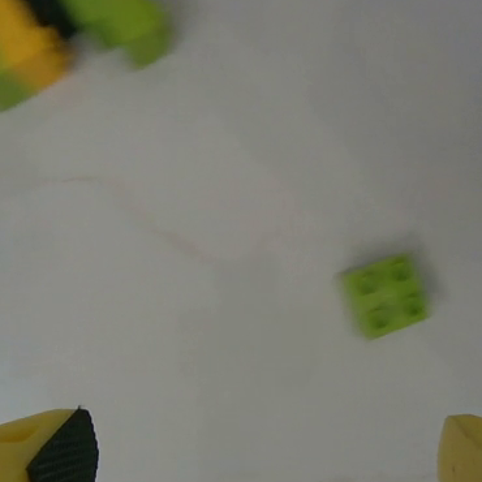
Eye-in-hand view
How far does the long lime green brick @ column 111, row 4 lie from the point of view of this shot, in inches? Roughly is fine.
about 9 inches

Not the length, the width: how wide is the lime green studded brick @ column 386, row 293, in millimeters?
about 33 millimeters

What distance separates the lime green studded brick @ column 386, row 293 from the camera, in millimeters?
about 227 millimeters

